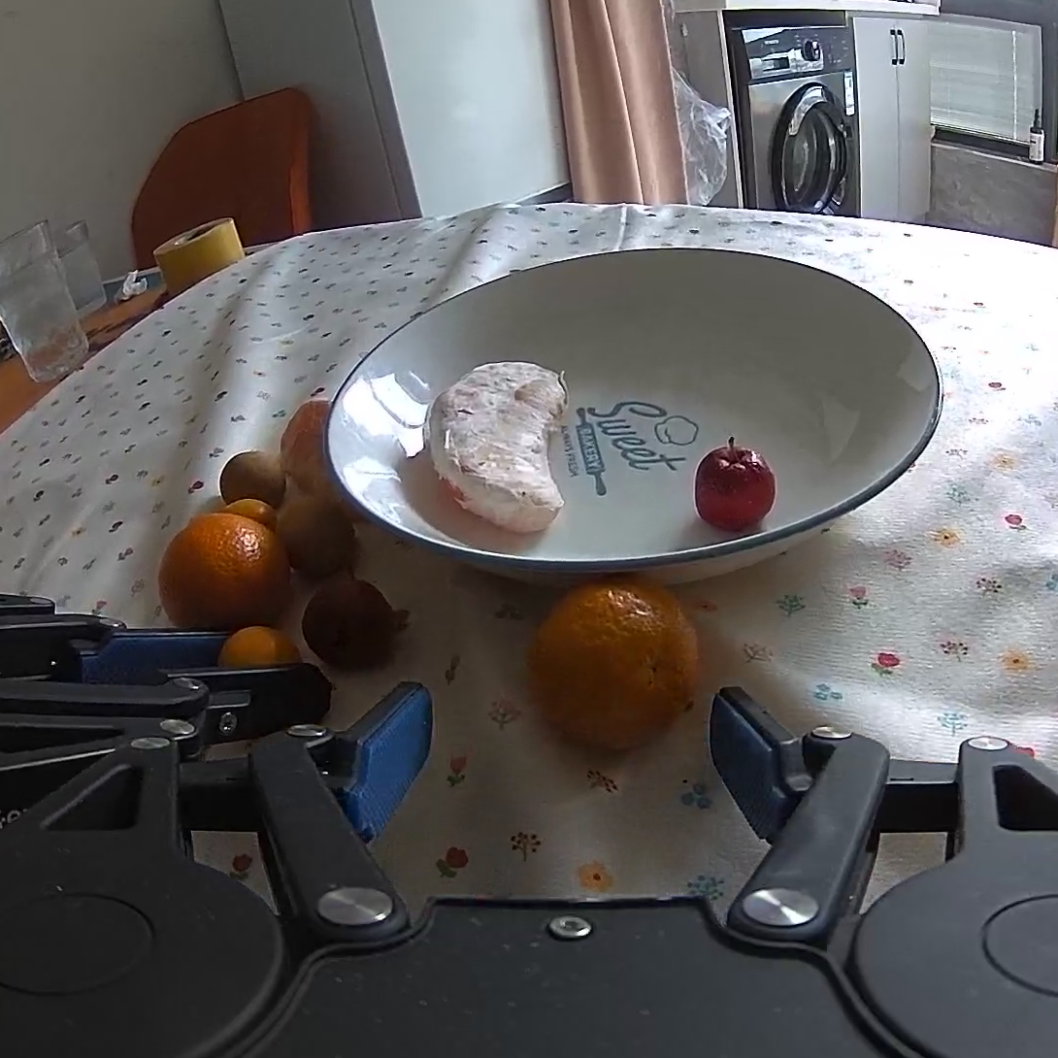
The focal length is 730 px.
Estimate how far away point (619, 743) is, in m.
0.158
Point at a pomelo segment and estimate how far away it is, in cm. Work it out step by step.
Location: (495, 457)
Edges: (428, 445), (548, 449)
Size in the image = sqrt((548 - 428)**2 + (449 - 445)**2) = 120 px
True size ~ 4.1 cm
Depth = focal length * true size / size in the image = 730 * 4.1 / 120 = 24.9 cm
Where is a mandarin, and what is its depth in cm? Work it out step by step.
Location: (614, 666)
Edges: (528, 672), (699, 659)
Size in the image = sqrt((699 - 528)**2 + (672 - 659)**2) = 171 px
True size ~ 3.8 cm
Depth = focal length * true size / size in the image = 730 * 3.8 / 171 = 16.2 cm
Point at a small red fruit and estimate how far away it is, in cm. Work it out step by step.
Location: (733, 486)
Edges: (708, 523), (758, 454)
Size in the image = sqrt((758 - 708)**2 + (523 - 454)**2) = 85 px
True size ~ 2.5 cm
Depth = focal length * true size / size in the image = 730 * 2.5 / 85 = 21.5 cm
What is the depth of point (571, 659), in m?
0.154
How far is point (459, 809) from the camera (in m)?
0.160
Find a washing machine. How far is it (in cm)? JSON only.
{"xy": [813, 139], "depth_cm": 162.8}
